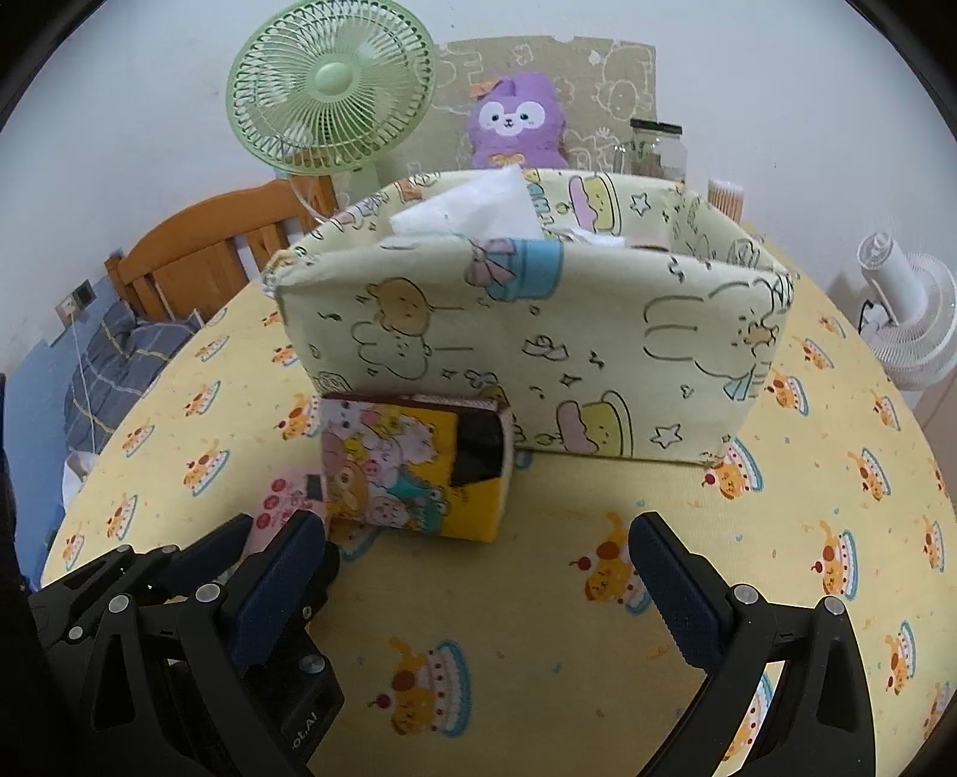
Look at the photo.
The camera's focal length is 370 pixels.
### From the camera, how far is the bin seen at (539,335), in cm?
11.9

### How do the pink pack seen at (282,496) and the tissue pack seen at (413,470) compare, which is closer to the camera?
tissue pack

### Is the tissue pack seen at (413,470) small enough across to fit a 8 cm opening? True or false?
true

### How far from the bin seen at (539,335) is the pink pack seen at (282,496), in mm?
146

